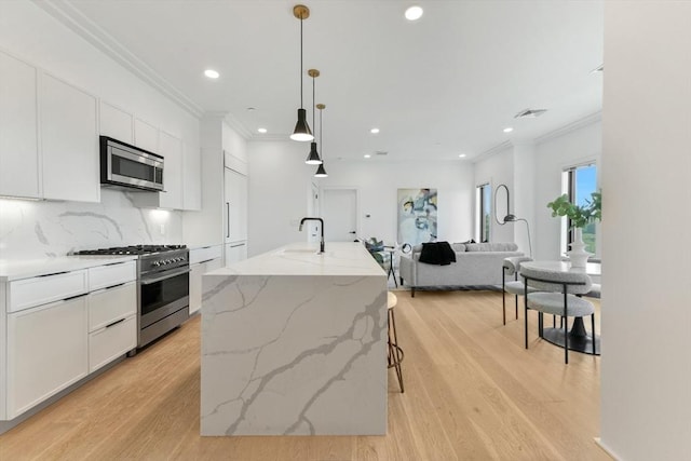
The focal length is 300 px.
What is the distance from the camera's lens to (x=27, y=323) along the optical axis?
1.68 m

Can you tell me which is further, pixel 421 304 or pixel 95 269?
pixel 421 304

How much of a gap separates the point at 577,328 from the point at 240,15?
4.04 meters

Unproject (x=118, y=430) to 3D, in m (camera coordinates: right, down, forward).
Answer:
(-1.26, 1.11, 1.65)

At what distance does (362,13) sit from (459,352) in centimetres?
289

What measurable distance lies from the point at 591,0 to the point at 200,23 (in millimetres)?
2904

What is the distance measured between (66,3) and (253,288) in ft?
8.31

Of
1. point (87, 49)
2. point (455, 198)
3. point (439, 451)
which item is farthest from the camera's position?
point (455, 198)

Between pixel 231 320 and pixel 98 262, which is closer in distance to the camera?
pixel 231 320

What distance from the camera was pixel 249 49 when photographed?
2.69 meters

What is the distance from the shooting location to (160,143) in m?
3.34

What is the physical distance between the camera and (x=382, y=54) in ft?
9.15

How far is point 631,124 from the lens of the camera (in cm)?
133

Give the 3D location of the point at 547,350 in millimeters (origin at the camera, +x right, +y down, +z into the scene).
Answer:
(1813, 1073, 2662)

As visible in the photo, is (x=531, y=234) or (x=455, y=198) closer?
(x=531, y=234)

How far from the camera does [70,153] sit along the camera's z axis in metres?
2.26

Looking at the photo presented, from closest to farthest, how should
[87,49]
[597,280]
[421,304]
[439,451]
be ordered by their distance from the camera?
[439,451] → [87,49] → [597,280] → [421,304]

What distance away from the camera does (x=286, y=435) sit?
1587 mm

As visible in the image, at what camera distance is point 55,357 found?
1846mm

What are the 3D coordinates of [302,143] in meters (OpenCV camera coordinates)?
(-0.77, -1.59, 5.39)

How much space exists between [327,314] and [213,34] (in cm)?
248

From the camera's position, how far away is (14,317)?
1618 millimetres

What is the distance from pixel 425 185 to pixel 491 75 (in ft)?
15.9
